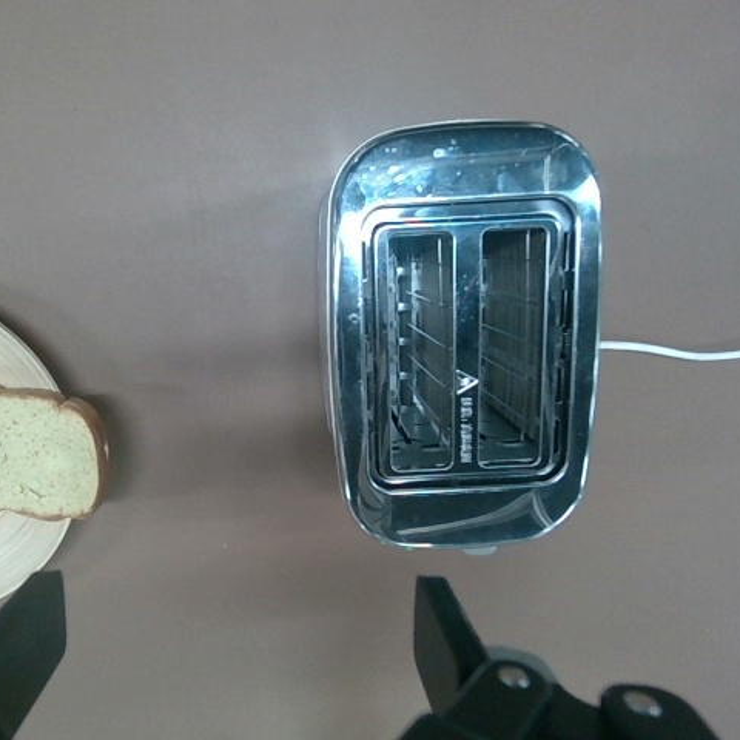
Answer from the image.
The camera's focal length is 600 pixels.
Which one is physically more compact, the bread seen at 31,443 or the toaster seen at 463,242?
The bread
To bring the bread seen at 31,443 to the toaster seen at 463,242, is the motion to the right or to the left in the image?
Right
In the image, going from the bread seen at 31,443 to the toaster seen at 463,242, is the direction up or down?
Up
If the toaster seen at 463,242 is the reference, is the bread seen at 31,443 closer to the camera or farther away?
Farther
